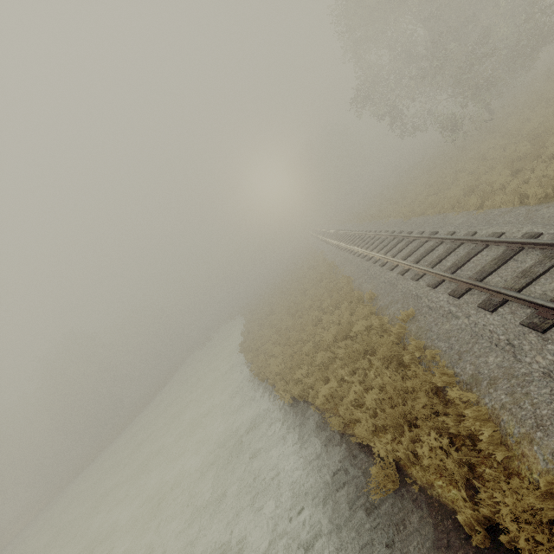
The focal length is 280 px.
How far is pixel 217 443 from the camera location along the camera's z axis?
1340cm

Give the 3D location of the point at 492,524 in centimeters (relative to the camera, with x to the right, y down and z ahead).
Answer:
(303, 348, 390)

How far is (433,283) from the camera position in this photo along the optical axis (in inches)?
338

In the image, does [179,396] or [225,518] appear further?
[179,396]

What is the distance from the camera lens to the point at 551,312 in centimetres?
489

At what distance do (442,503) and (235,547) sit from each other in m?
5.92

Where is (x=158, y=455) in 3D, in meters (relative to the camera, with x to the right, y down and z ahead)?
(-8.25, 12.48, 19.34)

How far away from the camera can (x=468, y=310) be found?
21.7 feet

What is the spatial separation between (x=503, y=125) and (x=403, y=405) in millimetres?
22422

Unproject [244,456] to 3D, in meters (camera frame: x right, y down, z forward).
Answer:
(-1.24, 6.85, 10.57)

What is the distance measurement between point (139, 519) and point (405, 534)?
14486 millimetres

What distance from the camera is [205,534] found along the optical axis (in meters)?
8.78

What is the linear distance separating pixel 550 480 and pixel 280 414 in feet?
28.1

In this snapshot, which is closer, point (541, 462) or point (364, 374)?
point (541, 462)

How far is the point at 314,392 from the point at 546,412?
6.12 m

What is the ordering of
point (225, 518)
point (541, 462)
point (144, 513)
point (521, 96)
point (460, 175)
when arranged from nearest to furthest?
point (541, 462), point (225, 518), point (144, 513), point (460, 175), point (521, 96)

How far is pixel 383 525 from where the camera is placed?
4992 millimetres

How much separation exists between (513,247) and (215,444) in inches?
564

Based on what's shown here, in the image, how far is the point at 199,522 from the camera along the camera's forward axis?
9.55m

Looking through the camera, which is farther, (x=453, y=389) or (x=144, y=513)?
(x=144, y=513)

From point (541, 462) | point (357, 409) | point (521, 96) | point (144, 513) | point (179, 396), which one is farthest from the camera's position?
point (179, 396)

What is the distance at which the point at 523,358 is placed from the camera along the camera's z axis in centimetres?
483
